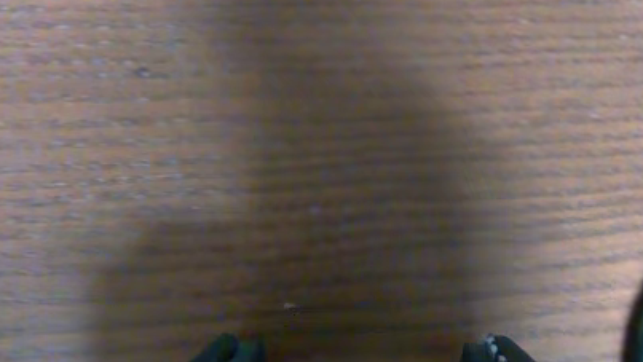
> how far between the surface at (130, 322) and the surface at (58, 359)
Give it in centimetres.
1.4 centimetres
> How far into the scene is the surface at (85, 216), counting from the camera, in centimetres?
10.3 centimetres
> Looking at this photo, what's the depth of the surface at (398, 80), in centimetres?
11.0 centimetres
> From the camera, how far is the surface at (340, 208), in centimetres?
10.5 centimetres
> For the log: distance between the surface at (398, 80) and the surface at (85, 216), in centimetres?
6.8 centimetres
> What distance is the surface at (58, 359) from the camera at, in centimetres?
9.9 centimetres
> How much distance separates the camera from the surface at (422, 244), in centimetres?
10.5 centimetres
